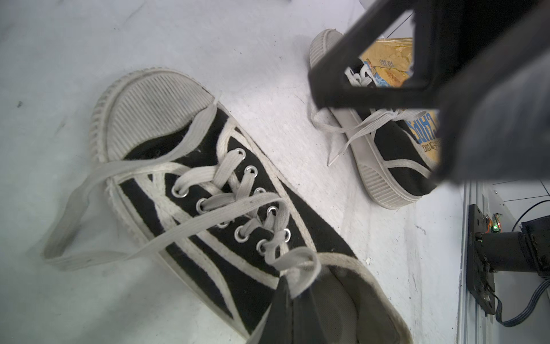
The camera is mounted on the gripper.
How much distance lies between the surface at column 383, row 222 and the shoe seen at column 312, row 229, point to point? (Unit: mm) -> 176
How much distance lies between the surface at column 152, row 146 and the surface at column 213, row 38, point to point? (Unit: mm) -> 142
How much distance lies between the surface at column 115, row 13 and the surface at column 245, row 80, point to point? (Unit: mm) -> 110
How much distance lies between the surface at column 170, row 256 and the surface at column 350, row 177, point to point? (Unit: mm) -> 205
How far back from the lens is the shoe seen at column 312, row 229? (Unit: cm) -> 12.0
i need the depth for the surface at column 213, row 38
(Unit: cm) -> 19.5
